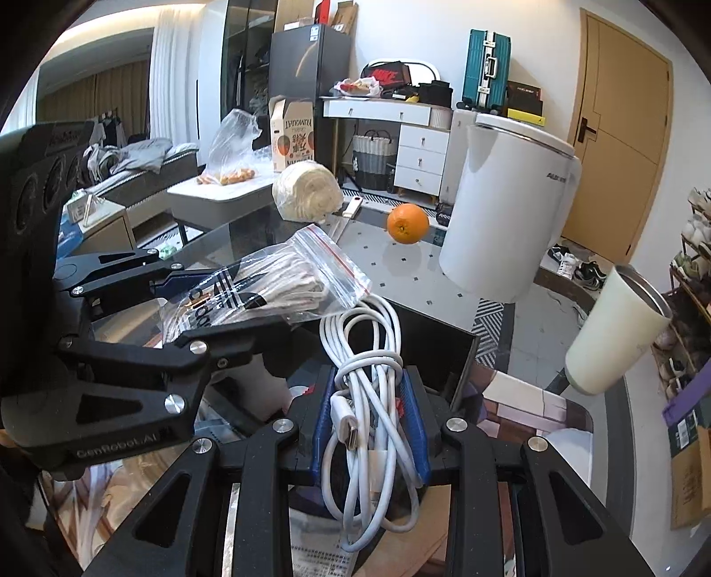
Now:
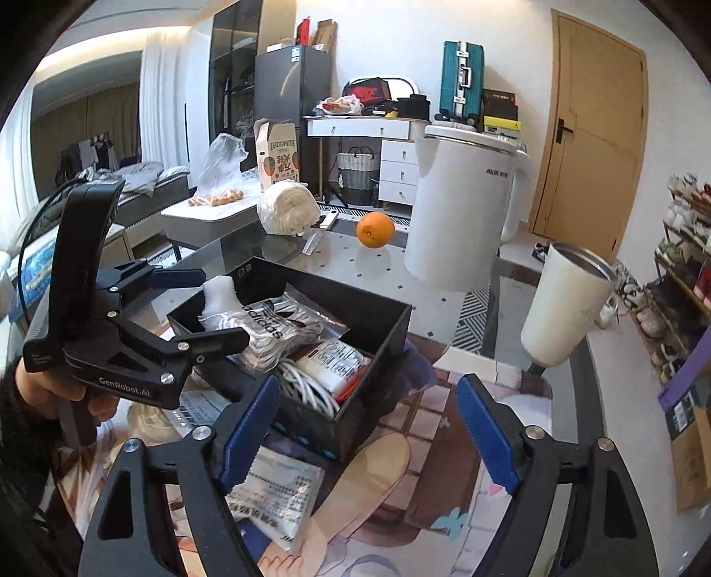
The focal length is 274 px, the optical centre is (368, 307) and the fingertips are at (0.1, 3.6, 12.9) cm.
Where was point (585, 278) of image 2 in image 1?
[647, 313]
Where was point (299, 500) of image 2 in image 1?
[341, 564]
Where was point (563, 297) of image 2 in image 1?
[622, 330]
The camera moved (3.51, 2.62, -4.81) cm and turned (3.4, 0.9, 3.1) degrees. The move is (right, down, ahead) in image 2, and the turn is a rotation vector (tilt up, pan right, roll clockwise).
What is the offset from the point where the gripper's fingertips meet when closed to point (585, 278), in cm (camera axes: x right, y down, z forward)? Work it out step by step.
In image 1: (647, 313)
Lens distortion: too large to triangulate
Estimated depth ≈ 18.4 cm
Right of the camera ≈ 19.1 cm
Down from the camera ≈ -2.6 cm
From the fingertips = (right, down, depth) - fingertips = (19.1, -2.6, 18.4) - (0.1, 3.6, 12.9) = (19.0, -6.2, 5.5) cm
If I closed now, would that point be between the fingertips? no
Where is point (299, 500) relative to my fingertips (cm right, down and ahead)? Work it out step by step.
In image 1: (341, 564)
Lens distortion: too large to triangulate
Estimated depth ≈ 14.1 cm
Right of the camera ≈ -4.5 cm
Down from the camera ≈ 12.6 cm
From the fingertips = (right, down, depth) - fingertips = (-4.5, 12.6, 14.1) - (0.1, 3.6, 12.9) = (-4.6, 9.0, 1.2) cm
If I closed now, would that point be between the fingertips? no
